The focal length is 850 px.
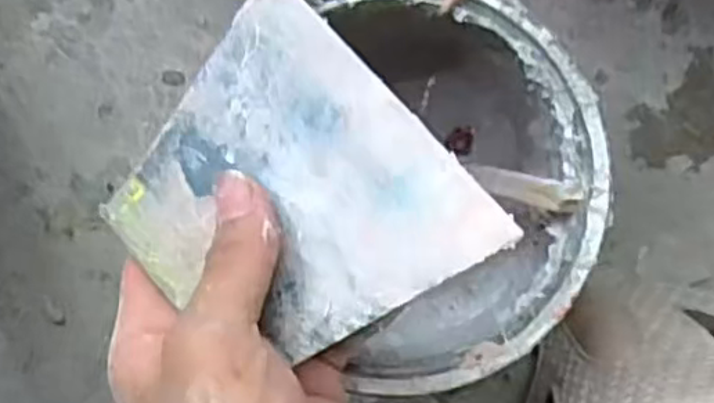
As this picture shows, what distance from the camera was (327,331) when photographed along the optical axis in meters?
0.269

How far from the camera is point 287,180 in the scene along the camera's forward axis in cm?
27.5

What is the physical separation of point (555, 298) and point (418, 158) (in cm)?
10.3

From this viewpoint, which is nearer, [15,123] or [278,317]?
[278,317]

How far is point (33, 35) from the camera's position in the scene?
531 mm

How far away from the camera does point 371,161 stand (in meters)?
0.269

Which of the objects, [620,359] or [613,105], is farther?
[613,105]

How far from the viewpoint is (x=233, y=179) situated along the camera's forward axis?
0.876ft

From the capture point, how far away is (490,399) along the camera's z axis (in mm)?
547

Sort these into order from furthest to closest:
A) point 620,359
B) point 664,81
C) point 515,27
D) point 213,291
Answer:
1. point 664,81
2. point 620,359
3. point 515,27
4. point 213,291

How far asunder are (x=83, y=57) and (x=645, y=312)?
366 mm

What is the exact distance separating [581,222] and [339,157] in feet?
0.370

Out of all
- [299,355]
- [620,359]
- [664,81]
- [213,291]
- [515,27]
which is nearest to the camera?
[213,291]

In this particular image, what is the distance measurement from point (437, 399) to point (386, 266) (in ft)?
1.002

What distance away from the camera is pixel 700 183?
53.0 centimetres

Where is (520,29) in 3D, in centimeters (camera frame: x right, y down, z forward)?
(6.2, -6.5, 32.7)

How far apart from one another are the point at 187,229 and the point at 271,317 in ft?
0.134

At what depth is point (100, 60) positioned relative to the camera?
532 mm

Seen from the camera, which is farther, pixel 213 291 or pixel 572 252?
pixel 572 252

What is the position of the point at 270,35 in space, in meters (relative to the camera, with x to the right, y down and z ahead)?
(-0.029, -0.055, 0.279)

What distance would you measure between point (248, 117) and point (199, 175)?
2.6 centimetres

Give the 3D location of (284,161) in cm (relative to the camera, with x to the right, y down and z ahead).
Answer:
(-2.4, -1.3, 27.6)

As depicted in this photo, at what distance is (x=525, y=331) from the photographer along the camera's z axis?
33.7 cm
